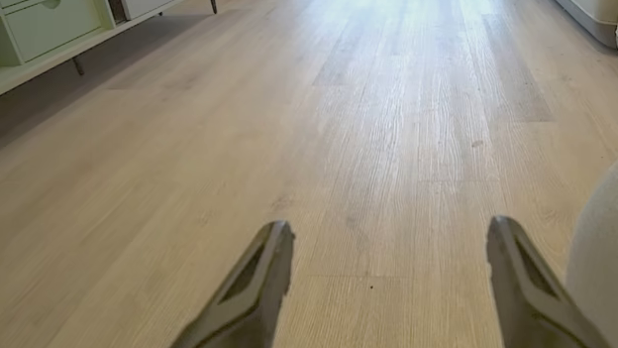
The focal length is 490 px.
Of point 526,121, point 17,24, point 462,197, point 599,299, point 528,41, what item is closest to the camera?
point 599,299

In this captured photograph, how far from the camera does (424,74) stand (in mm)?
1654

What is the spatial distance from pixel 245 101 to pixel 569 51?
119.2 cm

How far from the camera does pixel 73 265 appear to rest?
3.289 feet

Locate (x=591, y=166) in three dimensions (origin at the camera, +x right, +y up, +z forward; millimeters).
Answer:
(638, 15, 1033)

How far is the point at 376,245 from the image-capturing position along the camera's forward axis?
91.3cm

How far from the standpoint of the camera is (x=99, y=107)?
1.74 metres

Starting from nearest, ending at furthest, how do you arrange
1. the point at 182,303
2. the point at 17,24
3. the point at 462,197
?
1. the point at 182,303
2. the point at 462,197
3. the point at 17,24

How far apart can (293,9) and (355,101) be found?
142.1cm

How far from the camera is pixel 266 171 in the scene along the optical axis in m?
1.21

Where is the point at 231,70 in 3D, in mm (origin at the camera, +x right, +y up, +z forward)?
(-288, 389, 1919)

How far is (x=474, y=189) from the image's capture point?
3.342 feet

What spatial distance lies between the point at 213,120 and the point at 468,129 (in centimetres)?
74.9

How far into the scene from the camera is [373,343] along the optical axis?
0.72m

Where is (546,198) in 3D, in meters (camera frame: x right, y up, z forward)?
(0.486, -0.054, 0.954)

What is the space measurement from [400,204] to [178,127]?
778 mm

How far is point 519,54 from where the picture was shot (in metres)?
1.72

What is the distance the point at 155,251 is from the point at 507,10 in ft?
6.67

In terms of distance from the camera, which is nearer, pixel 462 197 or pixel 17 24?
pixel 462 197

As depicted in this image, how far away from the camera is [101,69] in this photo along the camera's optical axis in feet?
6.93

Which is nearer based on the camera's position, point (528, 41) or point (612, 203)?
point (612, 203)

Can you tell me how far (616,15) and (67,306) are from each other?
1.77m

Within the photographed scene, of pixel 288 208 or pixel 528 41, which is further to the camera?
pixel 528 41
